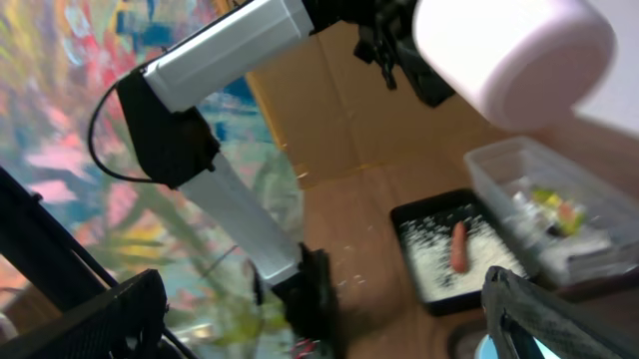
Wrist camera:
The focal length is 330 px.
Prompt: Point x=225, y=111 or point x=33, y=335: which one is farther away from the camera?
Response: Point x=225, y=111

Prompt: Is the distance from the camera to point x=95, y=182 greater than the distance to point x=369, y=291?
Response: Yep

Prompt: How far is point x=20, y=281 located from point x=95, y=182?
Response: 53.4 centimetres

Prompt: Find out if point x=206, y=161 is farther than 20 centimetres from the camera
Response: Yep

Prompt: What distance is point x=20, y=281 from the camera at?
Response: 120.4 centimetres

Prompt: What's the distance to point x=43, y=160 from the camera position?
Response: 104.5 centimetres

